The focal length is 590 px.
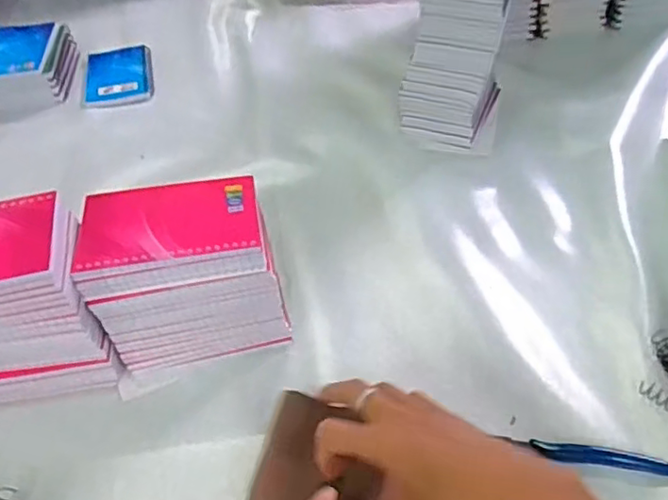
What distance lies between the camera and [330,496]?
11.92 inches

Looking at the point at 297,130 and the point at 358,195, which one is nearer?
the point at 358,195

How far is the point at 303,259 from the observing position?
54.9 centimetres

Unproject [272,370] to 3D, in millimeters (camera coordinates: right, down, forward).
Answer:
(-50, 97, 475)

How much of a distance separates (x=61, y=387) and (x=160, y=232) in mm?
149

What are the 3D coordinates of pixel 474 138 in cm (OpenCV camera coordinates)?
(15.7, -12.6, 66.6)

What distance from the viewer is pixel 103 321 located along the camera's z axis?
432mm

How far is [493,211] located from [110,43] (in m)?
0.637

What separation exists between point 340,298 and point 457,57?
284 millimetres

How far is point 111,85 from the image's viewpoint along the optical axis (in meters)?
0.782

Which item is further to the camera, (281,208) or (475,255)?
(281,208)

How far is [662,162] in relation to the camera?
0.638m

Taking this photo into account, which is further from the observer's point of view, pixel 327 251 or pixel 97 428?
pixel 327 251

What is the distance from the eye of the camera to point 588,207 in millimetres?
566

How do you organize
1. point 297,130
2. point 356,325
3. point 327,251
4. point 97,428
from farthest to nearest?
point 297,130 → point 327,251 → point 356,325 → point 97,428

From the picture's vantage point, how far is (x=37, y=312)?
390 millimetres

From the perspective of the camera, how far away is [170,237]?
0.425 m

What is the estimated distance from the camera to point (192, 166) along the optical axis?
0.670m

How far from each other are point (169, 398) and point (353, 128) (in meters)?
0.383

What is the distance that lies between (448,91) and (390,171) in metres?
0.104

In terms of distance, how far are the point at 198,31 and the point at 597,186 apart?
0.622 meters

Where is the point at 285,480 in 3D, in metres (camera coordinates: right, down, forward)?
(-0.033, 0.157, 0.399)

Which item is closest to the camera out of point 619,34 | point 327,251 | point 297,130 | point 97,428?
point 97,428
